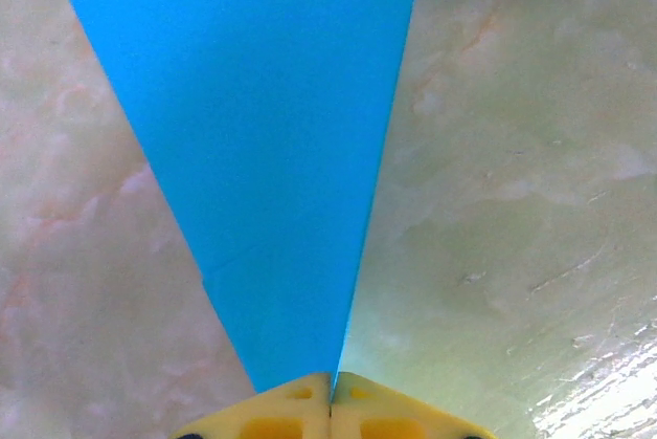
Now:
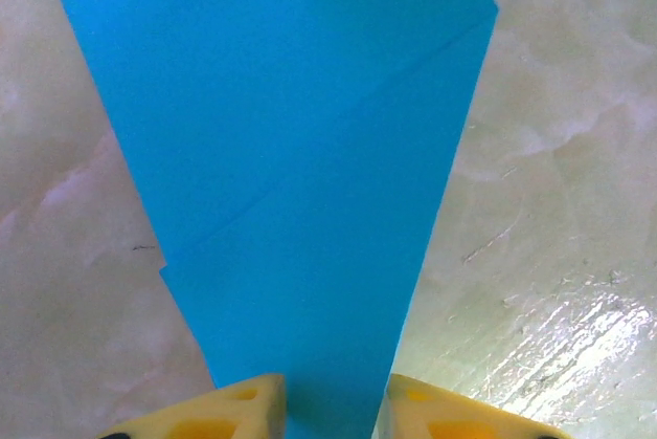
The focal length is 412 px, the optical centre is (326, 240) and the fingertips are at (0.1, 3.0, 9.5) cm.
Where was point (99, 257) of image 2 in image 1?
[165, 246]
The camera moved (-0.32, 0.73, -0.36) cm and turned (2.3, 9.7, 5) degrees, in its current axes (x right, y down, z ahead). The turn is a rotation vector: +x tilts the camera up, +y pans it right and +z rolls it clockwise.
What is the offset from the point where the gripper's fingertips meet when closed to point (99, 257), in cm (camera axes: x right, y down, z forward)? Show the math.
Match in image 1: (165, 246)
Lens distortion: small
Without the rotation = (165, 246) rotated by (-2.3, -9.7, -5) degrees = (80, 282)
Shift in y = 282 − 257 = 25 px
Pixels from centre = 282 − 240 = 42 px
Depth = (focal length × move down − pixels from centre × move ahead) / shift = (412 × 0.73 − 42 × (-0.36)) / 25 = (300.76 − (-15.12)) / 25 = 315.88 / 25 = 12.6 cm
Right of the camera = (x − centre x) × depth / focal length = (99 − 326) × 12.6 / 412 = -6.9 cm
Down from the camera = (y − centre y) × depth / focal length = (257 − 240) × 12.6 / 412 = 0.5 cm
Offset = (right, down, depth) − fingertips = (-6.9, 0.5, 12.6) − (0.1, 3.0, 9.5) = (-7.0, -2.5, 3.1) cm
Between the fingers? no
